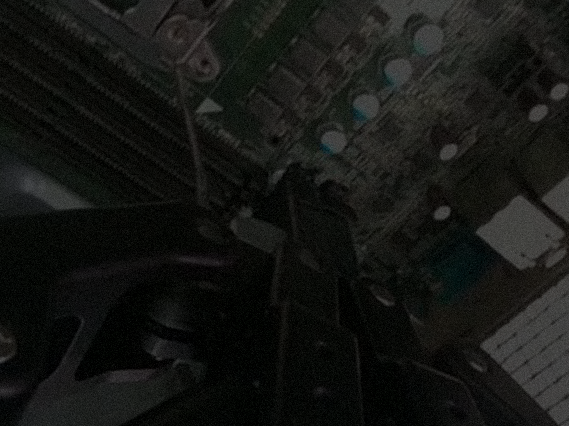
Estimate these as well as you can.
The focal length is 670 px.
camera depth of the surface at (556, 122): 21.2 centimetres.
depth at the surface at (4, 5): 19.3 centimetres.
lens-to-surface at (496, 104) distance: 21.1 centimetres.
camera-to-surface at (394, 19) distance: 19.7 centimetres.
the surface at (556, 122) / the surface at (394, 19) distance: 6.2 centimetres.
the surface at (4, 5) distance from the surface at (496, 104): 15.1 centimetres.
